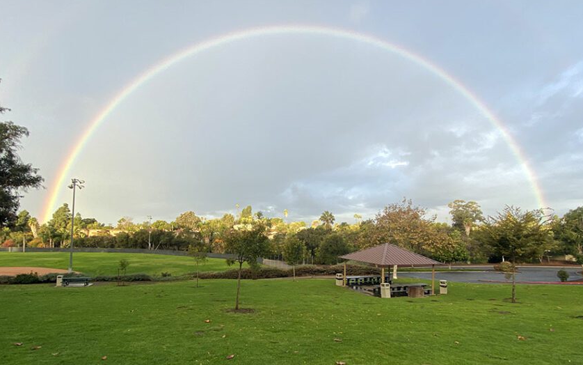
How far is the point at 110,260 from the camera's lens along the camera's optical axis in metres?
49.4

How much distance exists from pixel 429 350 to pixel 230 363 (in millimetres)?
4515

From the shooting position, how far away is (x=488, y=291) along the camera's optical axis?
22.0 metres

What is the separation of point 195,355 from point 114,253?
71.2 metres

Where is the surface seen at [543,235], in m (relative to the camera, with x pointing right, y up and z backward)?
(12.74, -2.71, -17.44)

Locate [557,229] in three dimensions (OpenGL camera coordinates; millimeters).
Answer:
(44546, -7931, -57764)

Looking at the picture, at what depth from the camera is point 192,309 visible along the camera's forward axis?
44.0 feet

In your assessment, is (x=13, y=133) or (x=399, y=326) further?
(x=13, y=133)

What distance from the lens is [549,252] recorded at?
63.0 meters

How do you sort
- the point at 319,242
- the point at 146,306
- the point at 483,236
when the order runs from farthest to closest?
the point at 319,242
the point at 483,236
the point at 146,306

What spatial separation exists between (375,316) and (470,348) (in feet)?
15.5

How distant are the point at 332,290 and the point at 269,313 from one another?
33.2 ft

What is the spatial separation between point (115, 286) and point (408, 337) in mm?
19406

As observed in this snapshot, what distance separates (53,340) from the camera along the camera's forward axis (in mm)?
8666

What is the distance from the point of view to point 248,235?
14520 mm

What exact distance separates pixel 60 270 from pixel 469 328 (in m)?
41.2

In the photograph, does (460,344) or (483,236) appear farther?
(483,236)

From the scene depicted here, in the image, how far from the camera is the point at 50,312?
12.6m

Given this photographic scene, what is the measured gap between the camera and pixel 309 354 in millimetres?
7507

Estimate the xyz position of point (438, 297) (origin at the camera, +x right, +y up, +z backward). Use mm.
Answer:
(8245, -6465, -19404)

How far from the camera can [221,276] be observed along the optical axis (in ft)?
98.7

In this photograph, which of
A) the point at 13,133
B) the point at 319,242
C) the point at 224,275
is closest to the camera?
the point at 13,133

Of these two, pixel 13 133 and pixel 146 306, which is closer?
pixel 146 306
